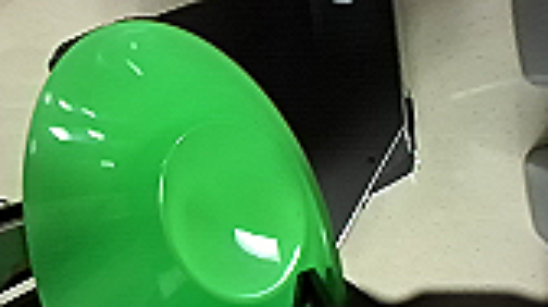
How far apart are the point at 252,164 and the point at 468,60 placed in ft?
1.989

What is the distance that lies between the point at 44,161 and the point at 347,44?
345 millimetres

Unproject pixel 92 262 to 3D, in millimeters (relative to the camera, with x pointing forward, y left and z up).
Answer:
(183, 112, -68)

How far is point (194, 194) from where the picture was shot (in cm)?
18.6

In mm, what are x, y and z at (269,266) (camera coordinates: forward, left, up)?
(173, 2, -66)

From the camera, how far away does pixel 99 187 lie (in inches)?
7.29

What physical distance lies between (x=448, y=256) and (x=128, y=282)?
68.6 cm

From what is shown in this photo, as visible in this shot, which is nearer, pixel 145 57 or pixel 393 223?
pixel 145 57

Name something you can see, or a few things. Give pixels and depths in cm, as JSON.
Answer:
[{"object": "green bowl", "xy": [164, 171], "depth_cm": 19.0}]

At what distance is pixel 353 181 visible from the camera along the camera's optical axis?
0.378 m

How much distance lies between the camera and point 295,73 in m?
0.403

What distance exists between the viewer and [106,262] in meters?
0.184

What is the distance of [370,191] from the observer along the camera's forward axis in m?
0.378

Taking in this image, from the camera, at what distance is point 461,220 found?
0.632m

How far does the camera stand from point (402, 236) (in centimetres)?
67.7

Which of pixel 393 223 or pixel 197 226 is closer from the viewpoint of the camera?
pixel 197 226

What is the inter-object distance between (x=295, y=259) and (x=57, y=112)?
0.162 m
